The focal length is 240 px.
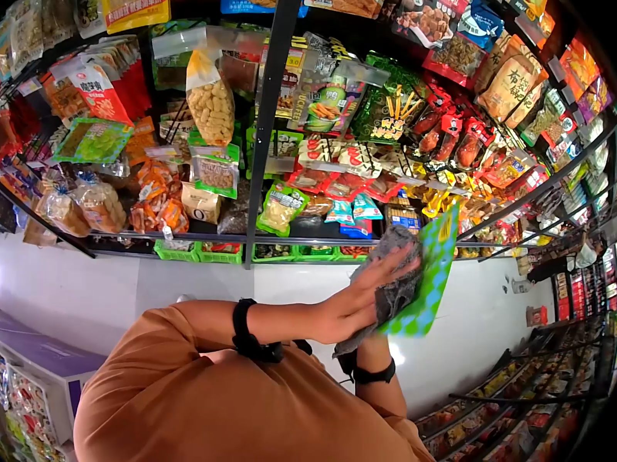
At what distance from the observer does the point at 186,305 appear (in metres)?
0.304

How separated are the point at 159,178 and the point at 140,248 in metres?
0.599

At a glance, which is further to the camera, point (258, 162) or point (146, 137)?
point (146, 137)

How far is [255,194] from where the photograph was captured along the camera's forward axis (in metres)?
0.641

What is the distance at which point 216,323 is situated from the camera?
29.8 cm

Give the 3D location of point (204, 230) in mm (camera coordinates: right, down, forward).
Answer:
(-470, -5, 1007)

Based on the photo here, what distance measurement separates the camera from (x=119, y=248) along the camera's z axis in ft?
3.746

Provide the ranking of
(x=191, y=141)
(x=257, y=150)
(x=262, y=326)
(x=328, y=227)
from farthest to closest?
1. (x=328, y=227)
2. (x=191, y=141)
3. (x=257, y=150)
4. (x=262, y=326)

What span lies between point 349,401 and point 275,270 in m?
1.387

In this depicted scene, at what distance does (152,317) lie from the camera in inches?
10.61

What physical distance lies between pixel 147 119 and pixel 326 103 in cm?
53.6

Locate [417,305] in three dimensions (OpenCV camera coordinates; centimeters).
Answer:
(11.2, 7.5, 21.4)

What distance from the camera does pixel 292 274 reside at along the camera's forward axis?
1.862 metres

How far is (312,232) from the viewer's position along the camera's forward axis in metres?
1.150

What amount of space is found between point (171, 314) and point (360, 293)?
0.861 feet

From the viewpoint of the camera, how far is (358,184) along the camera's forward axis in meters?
0.809

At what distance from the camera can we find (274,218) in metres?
1.021

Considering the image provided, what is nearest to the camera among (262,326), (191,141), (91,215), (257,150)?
(262,326)

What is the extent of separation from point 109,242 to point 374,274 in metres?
1.582

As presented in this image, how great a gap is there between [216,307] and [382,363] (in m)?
0.269

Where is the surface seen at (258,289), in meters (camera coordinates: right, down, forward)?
(-0.317, 0.379, 1.483)

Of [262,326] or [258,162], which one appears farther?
[258,162]
